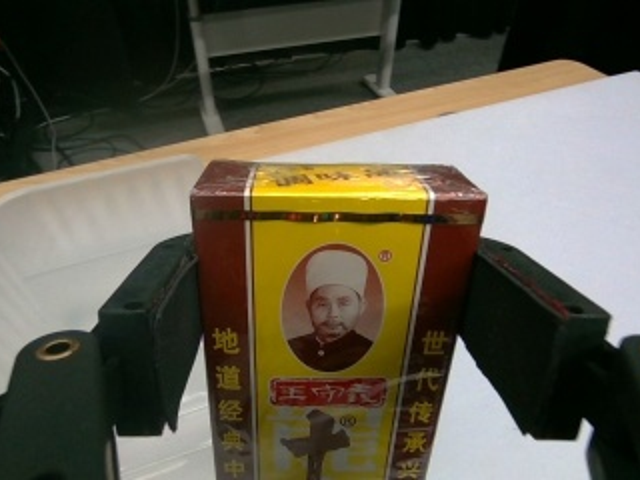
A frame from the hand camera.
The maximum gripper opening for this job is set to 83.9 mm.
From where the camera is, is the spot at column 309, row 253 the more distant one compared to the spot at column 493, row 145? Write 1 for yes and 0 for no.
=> 0
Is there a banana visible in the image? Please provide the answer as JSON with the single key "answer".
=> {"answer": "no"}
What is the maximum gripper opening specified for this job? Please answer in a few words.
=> 83.9 mm
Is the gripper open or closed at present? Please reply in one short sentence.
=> The gripper is partly open, with its jaws on either side of a box.
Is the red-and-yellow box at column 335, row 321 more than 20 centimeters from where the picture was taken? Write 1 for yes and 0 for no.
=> 0
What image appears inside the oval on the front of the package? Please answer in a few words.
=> A portrait of a man in a white hat
